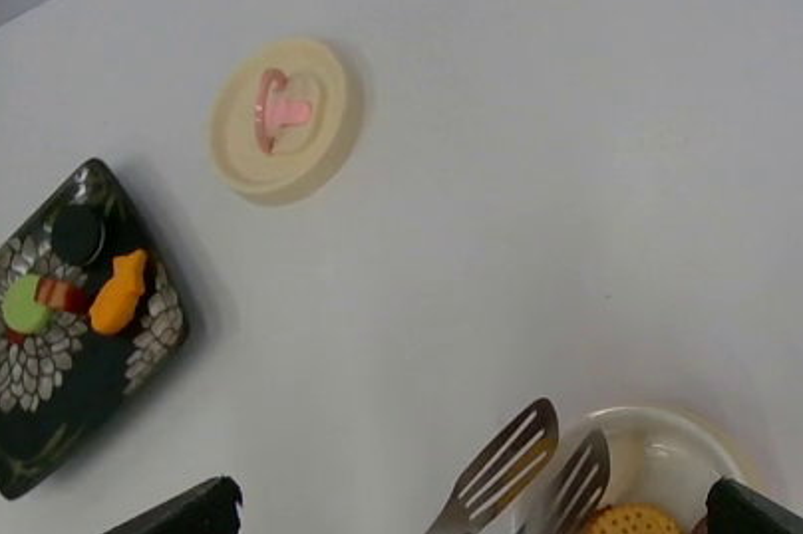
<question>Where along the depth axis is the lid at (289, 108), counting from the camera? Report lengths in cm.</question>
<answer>Roughly 51 centimetres.</answer>
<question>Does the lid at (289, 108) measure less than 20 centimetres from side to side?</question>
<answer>Yes.</answer>
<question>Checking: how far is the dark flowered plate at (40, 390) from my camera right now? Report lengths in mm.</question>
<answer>Roughly 563 millimetres.</answer>
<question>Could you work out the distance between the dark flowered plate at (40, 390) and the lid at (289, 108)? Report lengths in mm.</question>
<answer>Roughly 274 millimetres.</answer>
